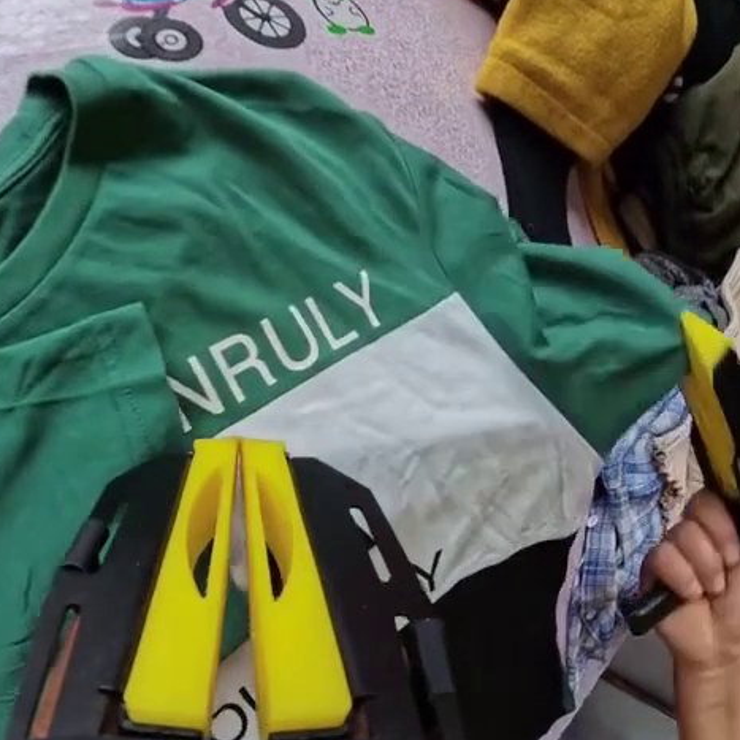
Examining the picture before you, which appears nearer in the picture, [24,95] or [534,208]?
[24,95]

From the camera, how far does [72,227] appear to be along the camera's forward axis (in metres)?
0.15

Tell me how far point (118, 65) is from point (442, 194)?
0.634ft

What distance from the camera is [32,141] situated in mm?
134

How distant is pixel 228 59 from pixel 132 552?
0.24 metres

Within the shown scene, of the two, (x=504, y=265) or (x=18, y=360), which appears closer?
(x=18, y=360)

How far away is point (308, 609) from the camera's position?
72 mm

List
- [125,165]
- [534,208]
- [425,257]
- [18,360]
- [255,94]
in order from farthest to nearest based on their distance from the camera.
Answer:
[534,208] > [425,257] > [255,94] > [125,165] > [18,360]

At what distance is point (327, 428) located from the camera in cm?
20.2

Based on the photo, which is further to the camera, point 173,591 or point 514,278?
point 514,278

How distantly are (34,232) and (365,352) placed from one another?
15.7 cm

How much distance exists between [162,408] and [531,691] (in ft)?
1.36

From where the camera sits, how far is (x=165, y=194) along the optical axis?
6.54 inches

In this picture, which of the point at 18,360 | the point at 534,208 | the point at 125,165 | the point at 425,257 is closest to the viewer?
the point at 18,360

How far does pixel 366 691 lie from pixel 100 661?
0.143 ft

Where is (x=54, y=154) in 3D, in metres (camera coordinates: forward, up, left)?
(0.140, 0.095, 0.117)

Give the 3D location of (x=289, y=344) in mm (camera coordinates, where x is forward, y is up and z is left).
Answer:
(197, 12, 35)

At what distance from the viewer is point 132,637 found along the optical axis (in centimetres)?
5.6

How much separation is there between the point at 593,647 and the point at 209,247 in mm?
538

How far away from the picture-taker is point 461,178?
0.957ft

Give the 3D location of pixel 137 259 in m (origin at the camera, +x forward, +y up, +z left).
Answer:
(0.158, 0.047, 0.088)

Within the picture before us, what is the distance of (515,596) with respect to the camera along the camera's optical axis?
312 mm

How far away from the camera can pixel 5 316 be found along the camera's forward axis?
12.7 centimetres
